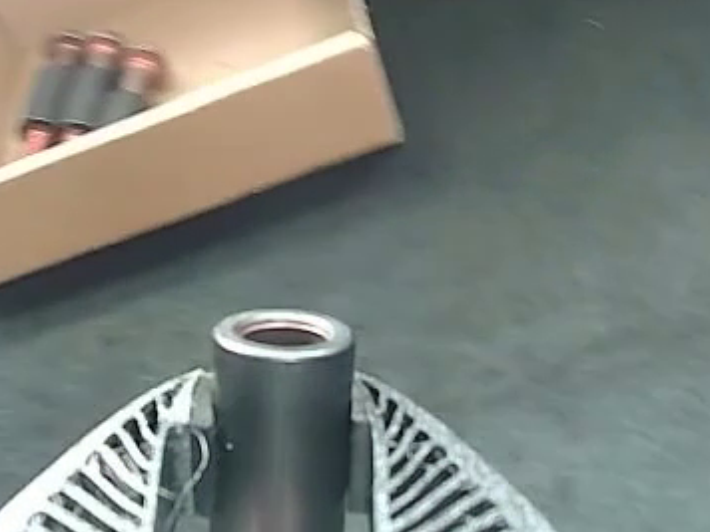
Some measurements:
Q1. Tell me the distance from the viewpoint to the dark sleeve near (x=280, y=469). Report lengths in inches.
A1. 4.7 in

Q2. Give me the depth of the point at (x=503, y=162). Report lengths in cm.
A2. 28.1 cm

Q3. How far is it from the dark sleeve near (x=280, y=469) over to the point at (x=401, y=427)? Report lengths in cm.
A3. 1.7 cm

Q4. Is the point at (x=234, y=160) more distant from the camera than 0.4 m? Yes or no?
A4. no

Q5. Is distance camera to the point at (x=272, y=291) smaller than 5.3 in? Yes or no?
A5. no

